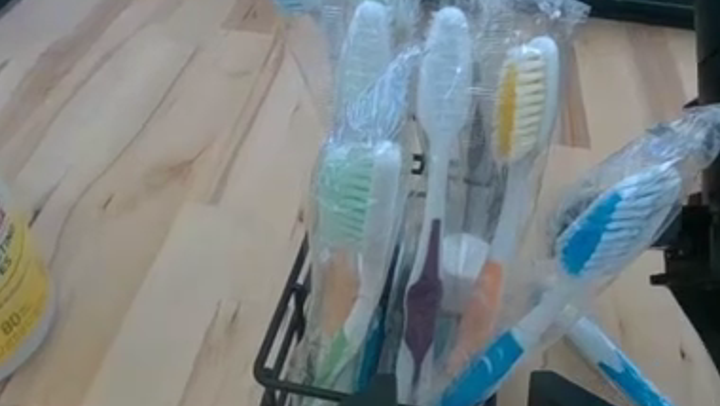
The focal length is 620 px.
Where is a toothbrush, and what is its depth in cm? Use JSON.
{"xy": [444, 74], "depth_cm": 15.2}
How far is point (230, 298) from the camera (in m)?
0.333
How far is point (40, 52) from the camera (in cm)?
47.5
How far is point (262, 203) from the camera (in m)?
0.384
